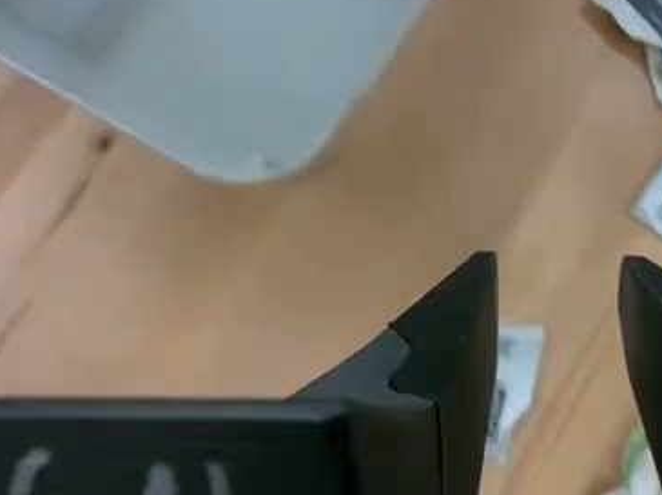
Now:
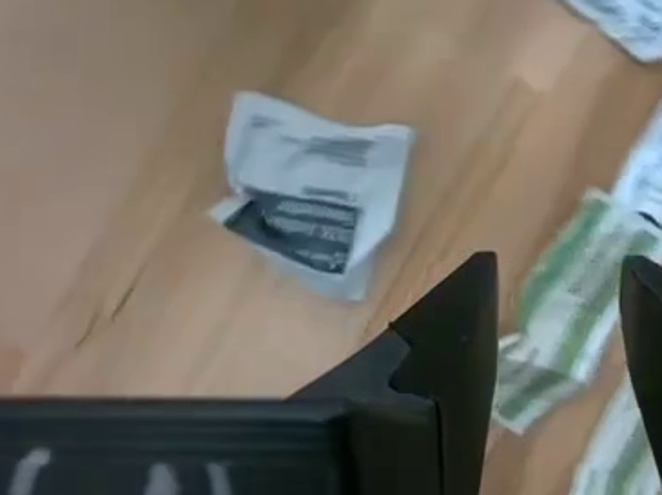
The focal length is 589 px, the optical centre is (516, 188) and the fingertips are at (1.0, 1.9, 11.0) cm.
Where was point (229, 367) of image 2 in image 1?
out of view
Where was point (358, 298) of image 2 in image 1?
[502, 462]
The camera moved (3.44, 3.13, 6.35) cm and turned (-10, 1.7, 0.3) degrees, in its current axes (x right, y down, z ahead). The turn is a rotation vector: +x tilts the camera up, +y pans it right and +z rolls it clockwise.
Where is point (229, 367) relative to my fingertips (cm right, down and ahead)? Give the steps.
Match in image 1: out of view, so can't triangulate
Depth ≈ 16.9 cm
Right of the camera = (x - centre x) · depth / focal length = (229 - 516) · 16.9 / 589 = -8.2 cm
Down from the camera = (y - centre y) · depth / focal length = (367 - 188) · 16.9 / 589 = 5.1 cm
Offset = (right, down, depth) - fingertips = (-8.2, 5.1, 16.9) - (1.0, 1.9, 11.0) = (-9.2, 3.2, 5.9) cm
Between the fingers? no
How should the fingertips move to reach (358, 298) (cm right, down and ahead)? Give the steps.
Match in image 1: (502, 462)
Lens distortion: small
Corrected for the turn = (502, 462) rotated by (10, -1.7, -0.3) degrees = (487, 346)
Disparity in x = 487 - 358 = 129 px
Pixels from centre = 487 - 516 = -29 px
Depth = (focal length · move right - pixels from centre · move ahead) / disparity = (589 · 3.44 - (-29) · 6.35) / 129 = (2026.16 - (-184.15)) / 129 = 2210.31 / 129 = 17.1 cm
Right of the camera = (x - centre x) · depth / focal length = (358 - 516) · 17.1 / 589 = -4.6 cm
Down from the camera = (y - centre y) · depth / focal length = (298 - 188) · 17.1 / 589 = 3.2 cm
Offset = (right, down, depth) - fingertips = (-4.6, 3.2, 17.1) - (1.0, 1.9, 11.0) = (-5.6, 1.3, 6.1) cm
Between the fingers? no
